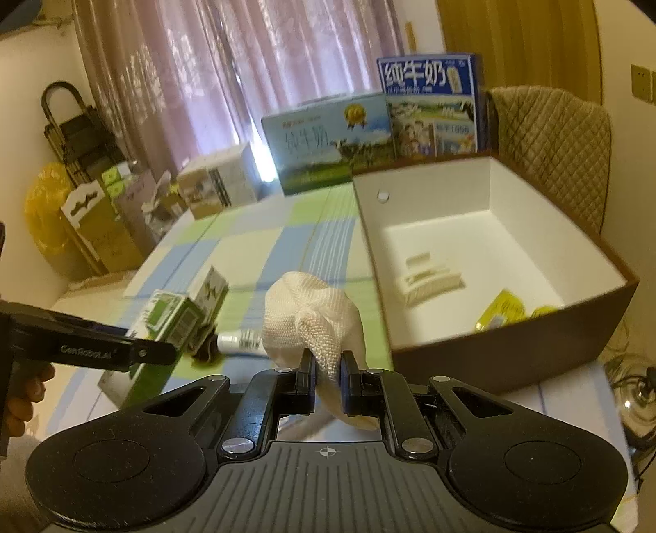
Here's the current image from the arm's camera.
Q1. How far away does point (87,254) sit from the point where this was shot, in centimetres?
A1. 120.0 cm

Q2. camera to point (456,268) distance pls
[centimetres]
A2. 40.5 cm

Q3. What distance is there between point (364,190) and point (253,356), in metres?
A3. 0.300 m

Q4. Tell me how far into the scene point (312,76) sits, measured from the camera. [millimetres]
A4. 1300 mm

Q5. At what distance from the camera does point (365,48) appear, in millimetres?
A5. 1139 mm

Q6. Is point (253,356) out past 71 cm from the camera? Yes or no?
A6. no

